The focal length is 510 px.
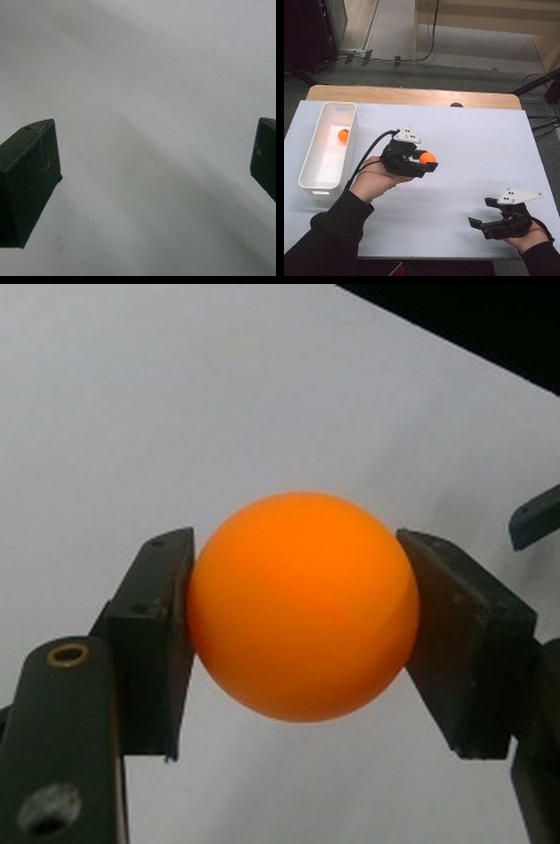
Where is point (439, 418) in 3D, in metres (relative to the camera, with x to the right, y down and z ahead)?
(0.108, -0.099, 0.354)

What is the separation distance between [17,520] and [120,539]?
0.162 feet

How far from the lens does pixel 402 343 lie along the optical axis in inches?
15.48

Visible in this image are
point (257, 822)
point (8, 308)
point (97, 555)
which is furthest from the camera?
point (8, 308)

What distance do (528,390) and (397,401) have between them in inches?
4.63

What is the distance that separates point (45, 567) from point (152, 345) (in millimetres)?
179

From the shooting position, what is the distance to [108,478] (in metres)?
0.260

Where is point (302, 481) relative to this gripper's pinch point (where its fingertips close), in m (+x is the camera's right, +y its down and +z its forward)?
(0.011, -0.049, 0.180)

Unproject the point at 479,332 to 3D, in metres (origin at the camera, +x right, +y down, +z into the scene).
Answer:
(0.188, -0.219, 0.491)

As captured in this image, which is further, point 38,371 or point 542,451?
point 542,451

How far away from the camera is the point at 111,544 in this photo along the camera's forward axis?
239 millimetres

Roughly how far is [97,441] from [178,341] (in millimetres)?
109

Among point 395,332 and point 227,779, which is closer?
point 227,779

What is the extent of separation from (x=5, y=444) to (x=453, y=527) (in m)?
0.252

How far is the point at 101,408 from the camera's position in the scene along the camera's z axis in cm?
28.6

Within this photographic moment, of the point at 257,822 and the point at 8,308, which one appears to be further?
the point at 8,308

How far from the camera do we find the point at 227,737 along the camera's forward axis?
20.4 cm

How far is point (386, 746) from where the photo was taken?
21.9 cm

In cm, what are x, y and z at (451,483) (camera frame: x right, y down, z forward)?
(10.5, -5.0, 32.0)

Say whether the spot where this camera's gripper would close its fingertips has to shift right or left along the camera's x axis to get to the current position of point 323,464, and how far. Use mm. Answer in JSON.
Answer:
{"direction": "right", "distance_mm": 23}

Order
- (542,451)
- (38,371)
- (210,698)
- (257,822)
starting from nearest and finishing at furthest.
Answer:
(257,822)
(210,698)
(38,371)
(542,451)

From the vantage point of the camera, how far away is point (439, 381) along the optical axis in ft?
1.238

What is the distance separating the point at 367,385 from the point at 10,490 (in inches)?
9.48

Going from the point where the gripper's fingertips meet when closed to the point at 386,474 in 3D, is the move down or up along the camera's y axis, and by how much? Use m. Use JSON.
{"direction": "up", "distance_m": 0.056}

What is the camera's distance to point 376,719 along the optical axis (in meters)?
0.225

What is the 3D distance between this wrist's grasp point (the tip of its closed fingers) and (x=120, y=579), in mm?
140

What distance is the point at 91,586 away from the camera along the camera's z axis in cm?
22.5
